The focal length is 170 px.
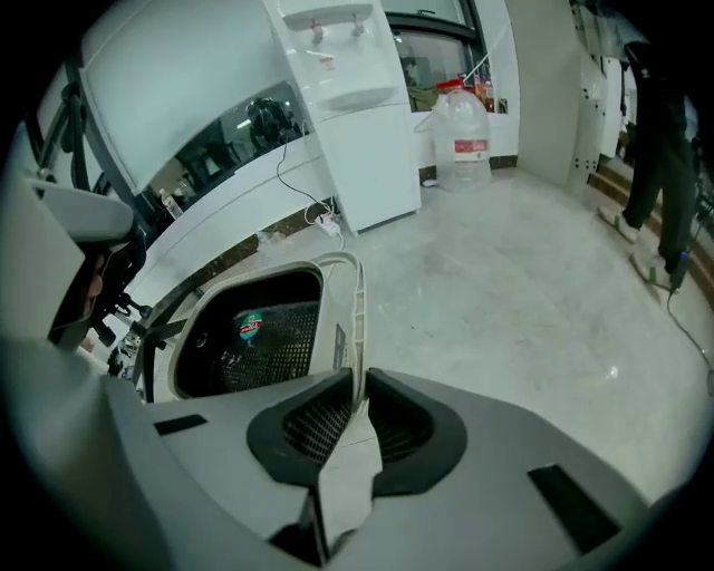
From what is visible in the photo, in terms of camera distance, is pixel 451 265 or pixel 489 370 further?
pixel 451 265

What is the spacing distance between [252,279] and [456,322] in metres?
0.393

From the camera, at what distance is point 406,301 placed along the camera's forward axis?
1.318ft

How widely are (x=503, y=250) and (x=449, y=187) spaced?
482 millimetres

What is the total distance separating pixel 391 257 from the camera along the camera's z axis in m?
0.516

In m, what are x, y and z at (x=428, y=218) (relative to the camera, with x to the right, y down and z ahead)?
(0.268, -0.270, 0.604)

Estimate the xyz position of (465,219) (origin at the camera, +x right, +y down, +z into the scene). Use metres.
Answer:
(0.394, -0.254, 0.545)

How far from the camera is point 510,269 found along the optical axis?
367 mm

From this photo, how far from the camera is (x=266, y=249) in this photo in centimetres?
79.9

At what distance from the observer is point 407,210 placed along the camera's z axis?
2.010 ft

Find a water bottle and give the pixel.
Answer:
(462, 138)

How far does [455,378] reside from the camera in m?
0.268

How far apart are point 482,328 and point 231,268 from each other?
1139 mm

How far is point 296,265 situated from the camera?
0.202m

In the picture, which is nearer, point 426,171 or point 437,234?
point 437,234

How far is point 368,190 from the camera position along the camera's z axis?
52.1 centimetres

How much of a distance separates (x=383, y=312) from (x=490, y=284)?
0.282 m

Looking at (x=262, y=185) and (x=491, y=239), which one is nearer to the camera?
(x=491, y=239)
